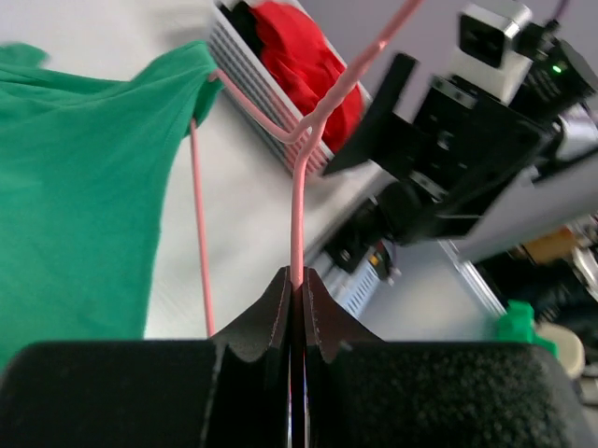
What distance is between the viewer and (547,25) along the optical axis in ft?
0.814

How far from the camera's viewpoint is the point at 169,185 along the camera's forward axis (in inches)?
17.72

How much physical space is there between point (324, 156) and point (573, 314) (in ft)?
6.766

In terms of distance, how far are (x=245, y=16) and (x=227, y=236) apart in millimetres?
339

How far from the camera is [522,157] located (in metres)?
0.258

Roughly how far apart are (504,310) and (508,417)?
107.5 centimetres

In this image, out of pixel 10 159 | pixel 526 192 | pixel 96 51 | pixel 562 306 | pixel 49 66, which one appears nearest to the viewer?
pixel 10 159

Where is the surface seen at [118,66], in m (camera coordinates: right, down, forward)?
(-0.239, -0.213, 0.473)

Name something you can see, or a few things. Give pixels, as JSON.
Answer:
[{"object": "pink wire", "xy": [299, 205]}]

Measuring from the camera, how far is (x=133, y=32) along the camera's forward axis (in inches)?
20.39

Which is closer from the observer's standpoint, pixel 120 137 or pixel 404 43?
pixel 120 137

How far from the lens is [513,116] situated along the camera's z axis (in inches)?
10.61

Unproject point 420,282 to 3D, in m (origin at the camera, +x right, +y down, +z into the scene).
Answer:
(0.242, 0.108, 0.749)

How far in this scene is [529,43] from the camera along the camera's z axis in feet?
0.817

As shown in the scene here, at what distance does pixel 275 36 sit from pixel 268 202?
24.9cm

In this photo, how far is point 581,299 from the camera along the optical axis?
1.799 meters

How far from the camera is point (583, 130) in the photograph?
488mm

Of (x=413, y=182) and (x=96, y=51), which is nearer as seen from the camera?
(x=413, y=182)
